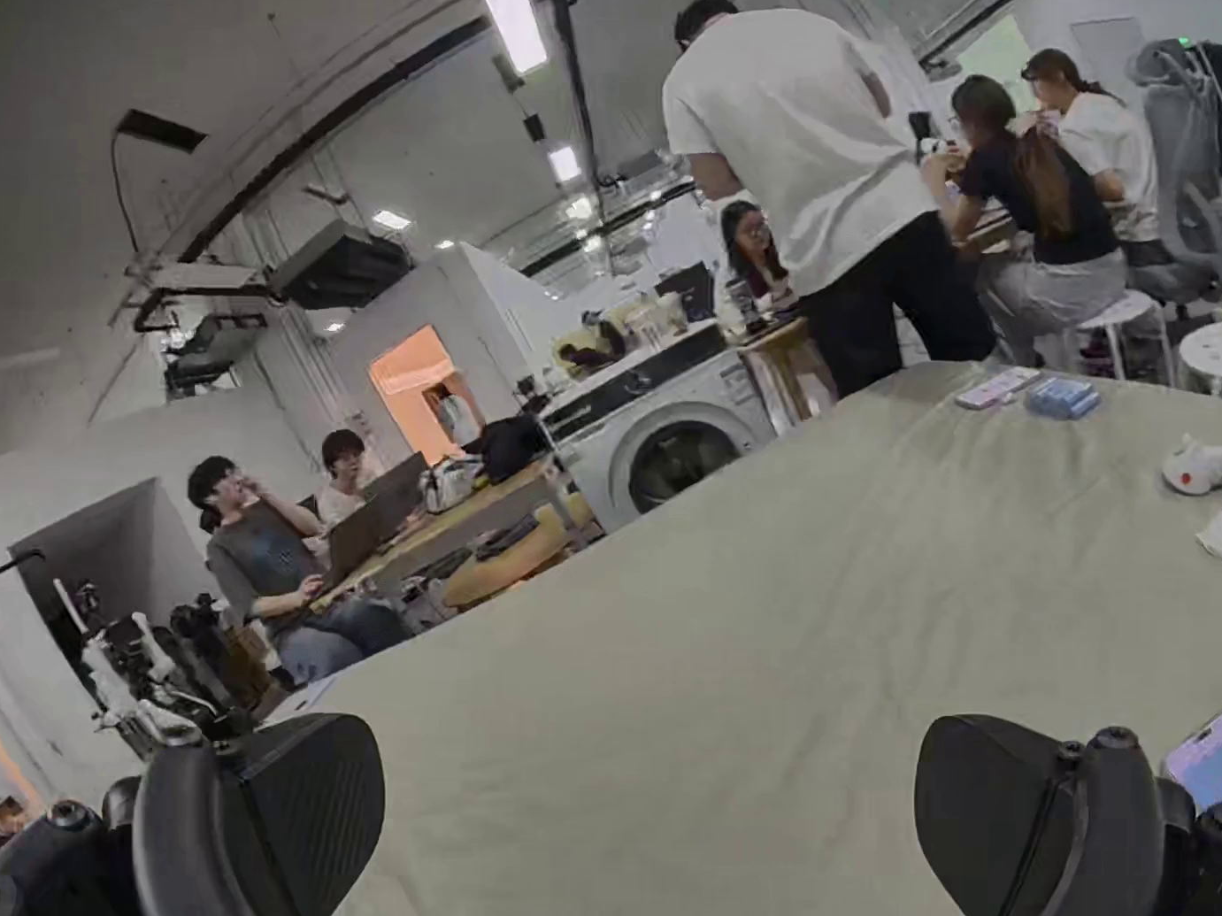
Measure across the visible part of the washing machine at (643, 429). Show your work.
Actual size: about 59.1 cm
Endpoints: (570, 473), (747, 369)
Size in the image = sqrt((747 - 570)^2 + (473 - 369)^2) = 205 px
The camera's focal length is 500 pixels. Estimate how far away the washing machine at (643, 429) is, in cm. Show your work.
Depth = focal length * actual size / size in the image = 500 * 59.1 / 205 = 144.1 cm
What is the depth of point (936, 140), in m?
3.00
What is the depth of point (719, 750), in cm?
41.3
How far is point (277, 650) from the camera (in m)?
1.53
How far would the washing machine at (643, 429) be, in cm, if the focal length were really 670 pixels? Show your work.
Depth = focal length * actual size / size in the image = 670 * 59.1 / 205 = 193.2 cm
